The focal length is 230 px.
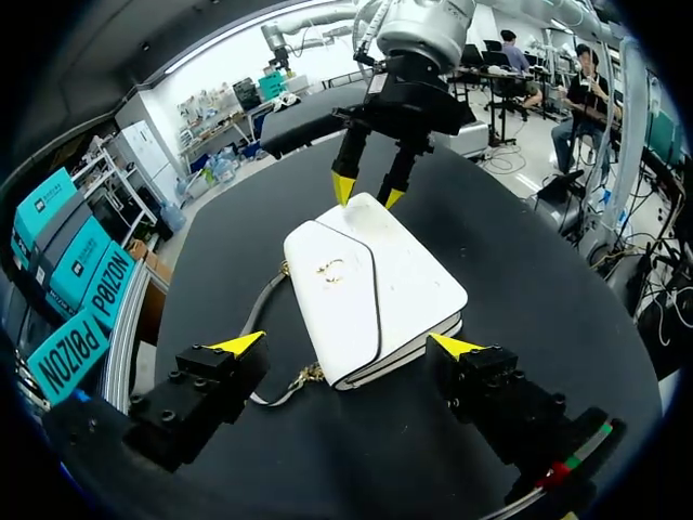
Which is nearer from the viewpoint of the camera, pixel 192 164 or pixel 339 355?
pixel 339 355

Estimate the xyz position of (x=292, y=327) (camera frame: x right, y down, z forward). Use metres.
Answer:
(-0.065, 0.085, 0.269)

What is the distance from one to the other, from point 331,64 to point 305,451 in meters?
5.151

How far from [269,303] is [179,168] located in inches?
191.99

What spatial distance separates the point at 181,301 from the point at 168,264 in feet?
8.829

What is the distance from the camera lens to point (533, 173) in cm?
135.9

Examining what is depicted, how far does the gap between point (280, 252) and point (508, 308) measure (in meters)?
0.334

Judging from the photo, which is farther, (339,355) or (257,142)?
(257,142)

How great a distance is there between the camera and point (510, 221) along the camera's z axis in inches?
10.43

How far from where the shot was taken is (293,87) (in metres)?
3.442

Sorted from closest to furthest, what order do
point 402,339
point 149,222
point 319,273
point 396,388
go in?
1. point 402,339
2. point 396,388
3. point 319,273
4. point 149,222

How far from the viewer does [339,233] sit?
266 millimetres

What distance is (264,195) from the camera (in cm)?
53.6

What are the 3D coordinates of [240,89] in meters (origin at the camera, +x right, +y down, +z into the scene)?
(-2.009, -3.233, 3.150)

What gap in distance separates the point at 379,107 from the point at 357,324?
211mm

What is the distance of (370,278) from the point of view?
0.695ft

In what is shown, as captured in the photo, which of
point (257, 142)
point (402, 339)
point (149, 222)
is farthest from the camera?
point (257, 142)

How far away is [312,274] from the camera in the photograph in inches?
9.57

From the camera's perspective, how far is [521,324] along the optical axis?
0.596 ft

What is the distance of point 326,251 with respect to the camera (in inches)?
10.06

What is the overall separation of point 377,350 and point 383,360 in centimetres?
1.1

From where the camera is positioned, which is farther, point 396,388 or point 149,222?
point 149,222

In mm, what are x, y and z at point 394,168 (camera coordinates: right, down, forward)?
(60, -112, 265)
